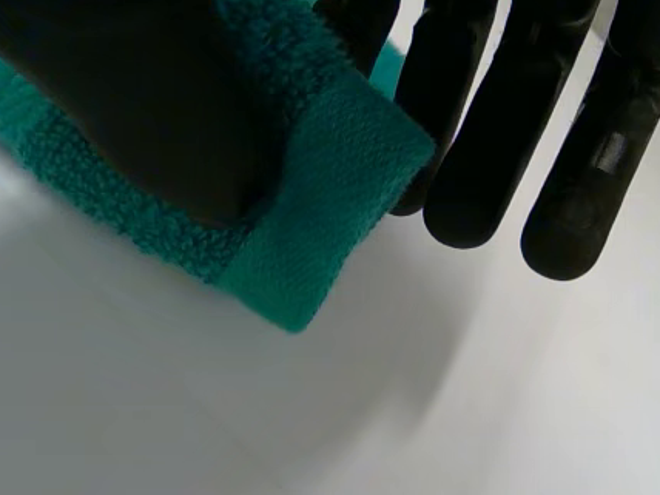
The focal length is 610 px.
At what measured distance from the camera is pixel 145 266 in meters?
0.138

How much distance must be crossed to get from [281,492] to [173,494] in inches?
0.92

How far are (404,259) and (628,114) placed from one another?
91 millimetres

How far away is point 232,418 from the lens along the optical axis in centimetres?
13.1

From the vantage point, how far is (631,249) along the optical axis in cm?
30.3

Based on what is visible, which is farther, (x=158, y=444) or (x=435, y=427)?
(x=435, y=427)

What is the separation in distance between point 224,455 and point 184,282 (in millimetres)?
40

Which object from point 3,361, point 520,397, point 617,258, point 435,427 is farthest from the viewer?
point 617,258

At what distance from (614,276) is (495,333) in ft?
0.357

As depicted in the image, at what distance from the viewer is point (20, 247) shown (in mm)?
126

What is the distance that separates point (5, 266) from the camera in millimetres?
123

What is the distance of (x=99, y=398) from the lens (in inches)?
4.66

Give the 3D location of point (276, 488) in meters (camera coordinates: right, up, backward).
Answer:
(-0.011, -0.051, -0.128)

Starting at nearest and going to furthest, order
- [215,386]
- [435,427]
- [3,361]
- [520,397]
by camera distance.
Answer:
[3,361] < [215,386] < [435,427] < [520,397]

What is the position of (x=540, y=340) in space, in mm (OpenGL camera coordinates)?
(75, -33, -211)

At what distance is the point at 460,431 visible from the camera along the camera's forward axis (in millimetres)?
166

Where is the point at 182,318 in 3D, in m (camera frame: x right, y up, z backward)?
(-0.033, -0.016, -0.138)

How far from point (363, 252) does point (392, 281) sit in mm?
13

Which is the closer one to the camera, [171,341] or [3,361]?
[3,361]

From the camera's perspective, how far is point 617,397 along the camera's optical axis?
22.0 cm

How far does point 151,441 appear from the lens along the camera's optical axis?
0.120 m

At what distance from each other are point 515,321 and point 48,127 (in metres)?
0.155

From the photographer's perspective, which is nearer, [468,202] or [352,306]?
[468,202]
